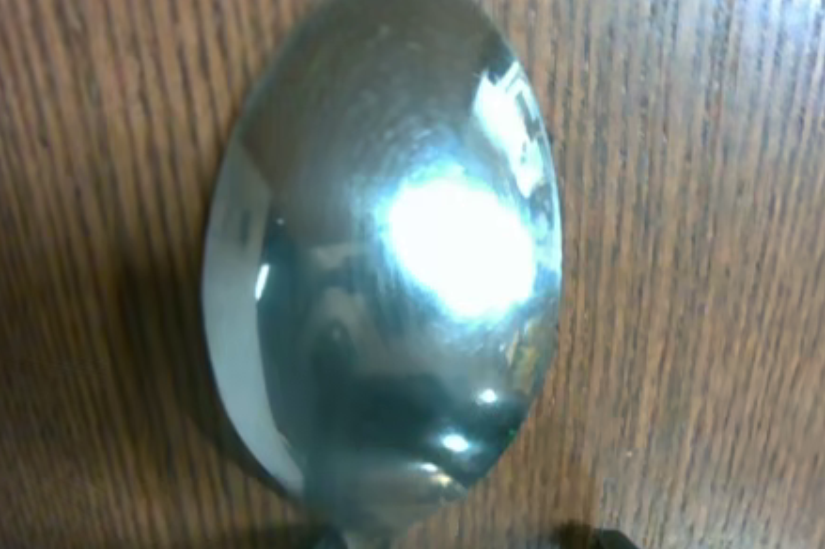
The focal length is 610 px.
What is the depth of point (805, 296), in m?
0.09
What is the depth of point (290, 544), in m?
0.10
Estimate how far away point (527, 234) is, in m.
0.08
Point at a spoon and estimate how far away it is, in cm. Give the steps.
Location: (382, 279)
Endpoints: (207, 334), (555, 334)
Apparent size = 555 - 207 = 348 px
Actual size: about 4.7 cm
Distance = focal length * actual size / apparent size = 610 * 4.7 / 348 = 8.2 cm
